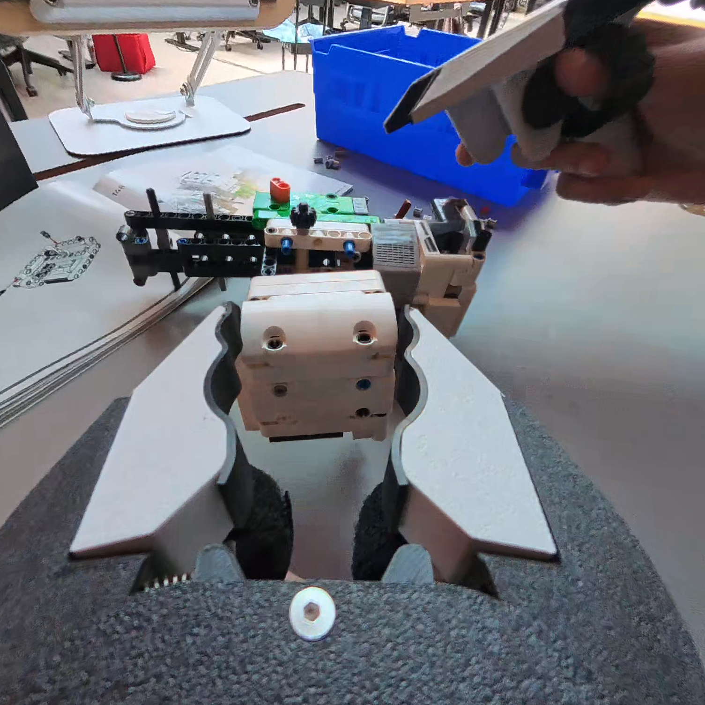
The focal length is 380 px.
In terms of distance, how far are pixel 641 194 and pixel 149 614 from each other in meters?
0.299

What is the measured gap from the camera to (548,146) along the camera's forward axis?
19.7 cm

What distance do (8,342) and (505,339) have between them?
32.0cm

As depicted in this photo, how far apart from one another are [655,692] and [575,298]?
311 millimetres

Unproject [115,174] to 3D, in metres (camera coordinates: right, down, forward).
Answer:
(-0.225, -0.168, 0.335)

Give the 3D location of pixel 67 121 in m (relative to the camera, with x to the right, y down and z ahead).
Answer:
(-0.360, -0.291, 0.441)

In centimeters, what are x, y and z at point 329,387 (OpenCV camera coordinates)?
(-1.0, 1.3, 14.4)

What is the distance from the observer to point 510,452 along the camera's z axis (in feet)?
0.268

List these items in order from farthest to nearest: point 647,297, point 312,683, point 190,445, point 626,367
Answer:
point 647,297 > point 626,367 > point 190,445 > point 312,683

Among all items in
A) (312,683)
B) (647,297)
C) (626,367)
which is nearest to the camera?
(312,683)

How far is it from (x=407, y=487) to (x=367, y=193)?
38.4 cm

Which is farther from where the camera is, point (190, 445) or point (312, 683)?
point (190, 445)

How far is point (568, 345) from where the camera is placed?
278 millimetres

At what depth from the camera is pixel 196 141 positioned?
17.75 inches

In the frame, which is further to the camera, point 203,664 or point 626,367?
point 626,367

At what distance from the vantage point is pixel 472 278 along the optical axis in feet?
0.679

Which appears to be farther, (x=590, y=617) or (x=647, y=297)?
(x=647, y=297)

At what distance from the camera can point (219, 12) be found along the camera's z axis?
37.0 centimetres

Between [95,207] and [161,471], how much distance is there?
31.3 cm

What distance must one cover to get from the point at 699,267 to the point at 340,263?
0.360 m

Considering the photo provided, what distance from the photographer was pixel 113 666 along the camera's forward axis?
0.042 meters

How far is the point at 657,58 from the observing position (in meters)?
0.190

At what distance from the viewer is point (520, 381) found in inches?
9.83
